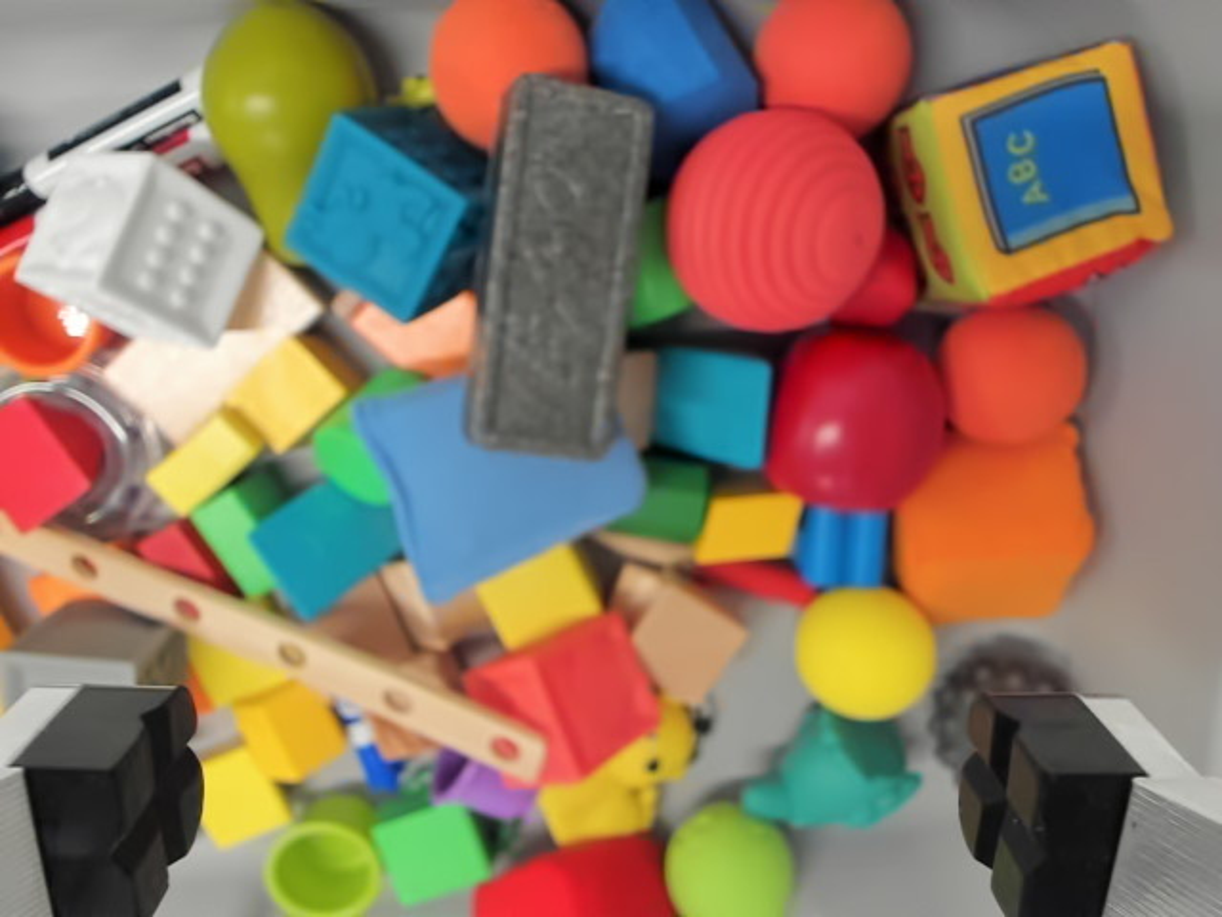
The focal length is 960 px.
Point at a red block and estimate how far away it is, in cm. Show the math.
Position in the image: (568, 694)
Edges: (539, 642), (595, 768)
Apparent size = sqrt((595 - 539)^2 + (768 - 642)^2) = 138 px
Real size ≈ 5.7 cm
Distance from the camera = focal length * real size / apparent size = 960 * 5.7 / 138 = 39.7 cm
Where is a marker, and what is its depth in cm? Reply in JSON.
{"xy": [104, 134], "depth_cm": 39.9}
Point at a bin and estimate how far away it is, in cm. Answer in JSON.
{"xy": [1165, 411], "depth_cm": 41.9}
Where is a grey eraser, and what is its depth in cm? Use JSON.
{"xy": [558, 268], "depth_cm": 33.9}
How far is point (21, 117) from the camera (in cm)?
40.9
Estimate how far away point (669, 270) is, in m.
0.392
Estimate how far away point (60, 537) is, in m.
0.422
